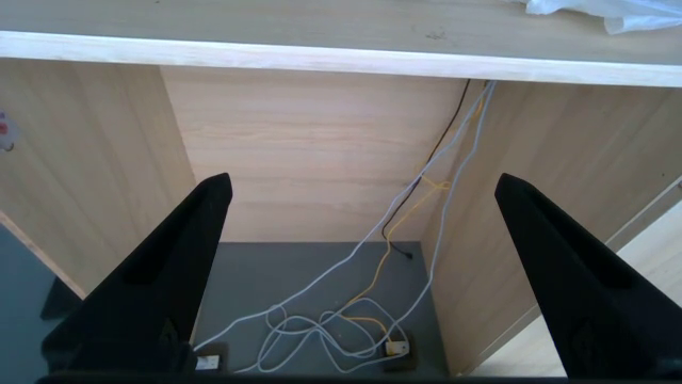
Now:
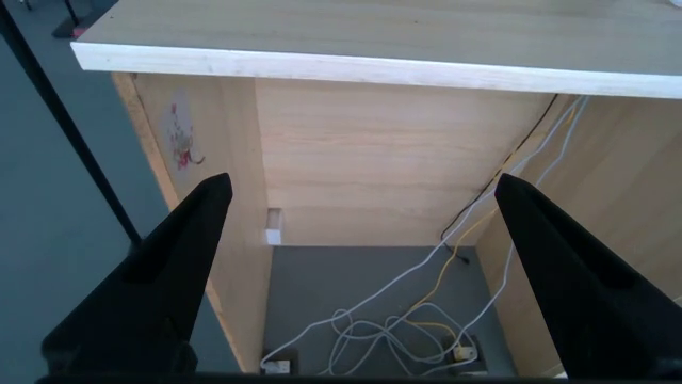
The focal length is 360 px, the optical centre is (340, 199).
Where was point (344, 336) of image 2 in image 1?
[276, 331]
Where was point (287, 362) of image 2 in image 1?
[216, 357]
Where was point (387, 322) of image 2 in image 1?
[321, 317]
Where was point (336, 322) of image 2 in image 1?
[269, 317]
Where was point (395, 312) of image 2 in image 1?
[331, 307]
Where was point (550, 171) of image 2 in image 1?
[466, 164]
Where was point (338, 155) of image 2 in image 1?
[260, 149]
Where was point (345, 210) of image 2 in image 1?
[280, 205]
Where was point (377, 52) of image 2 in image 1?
[28, 22]
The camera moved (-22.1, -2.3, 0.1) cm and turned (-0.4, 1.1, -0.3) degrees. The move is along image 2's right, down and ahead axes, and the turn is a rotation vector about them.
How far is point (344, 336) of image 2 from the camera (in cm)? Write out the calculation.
In image 1: (276, 331)
Lens distortion: small
Corrected for the turn = (276, 331) rotated by (0.4, -1.1, 0.3) degrees = (268, 328)
Shift in x = 268 - 344 = -76 px
Pixels from centre = 268 - 340 = -72 px
Depth = (focal length · move right - pixels from centre · move ahead) / shift = (360 · (-22.1) - (-72) · 0.1) / (-76) = (-7956 - (-7.2)) / (-76) = -7948.8 / (-76) = 104.6 cm
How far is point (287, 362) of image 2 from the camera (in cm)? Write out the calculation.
In image 1: (216, 357)
Lens distortion: small
Corrected for the turn = (216, 357) rotated by (0.4, -1.1, 0.3) degrees = (208, 354)
Shift in x = 208 - 287 = -79 px
Pixels from centre = 208 - 340 = -132 px
Depth = (focal length · move right - pixels from centre · move ahead) / shift = (360 · (-22.1) - (-132) · 0.1) / (-79) = (-7956 - (-13.2)) / (-79) = -7942.8 / (-79) = 100.5 cm
